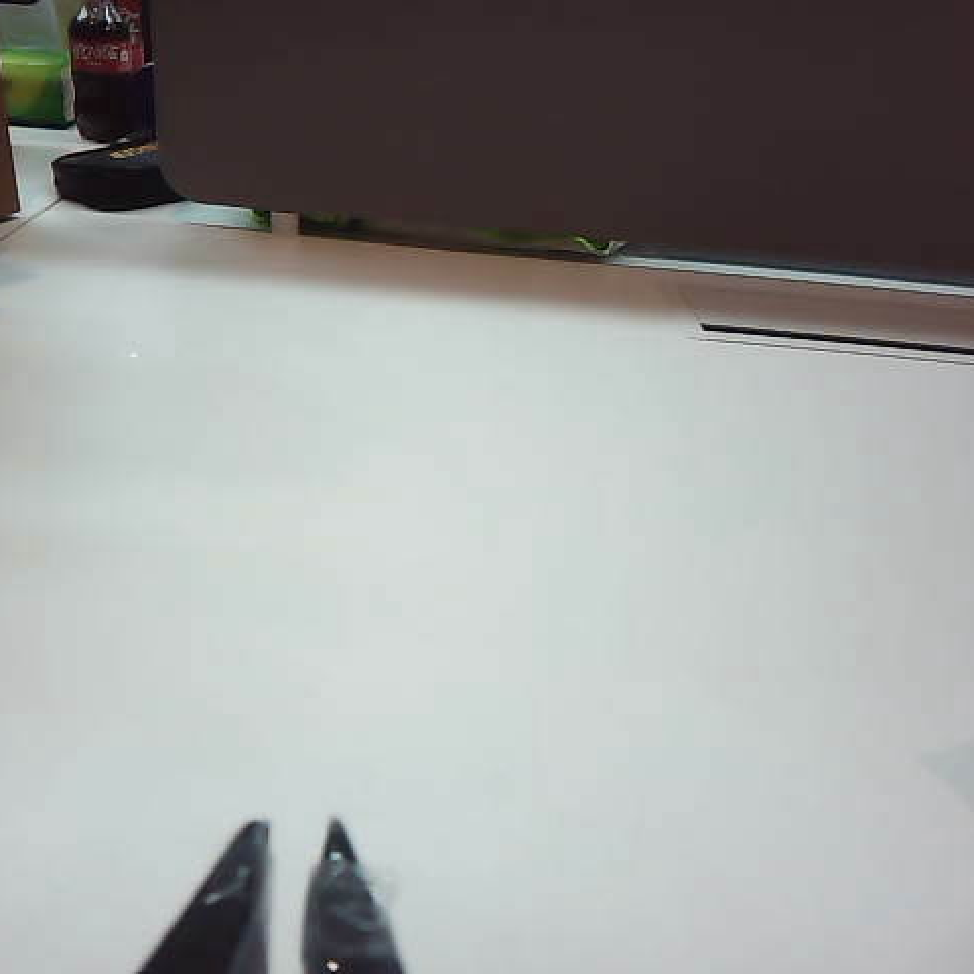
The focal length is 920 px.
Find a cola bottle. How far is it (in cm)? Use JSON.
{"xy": [106, 41], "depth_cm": 90.2}
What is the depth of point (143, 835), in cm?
26.4
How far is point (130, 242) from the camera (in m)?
0.718
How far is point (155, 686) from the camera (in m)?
0.314
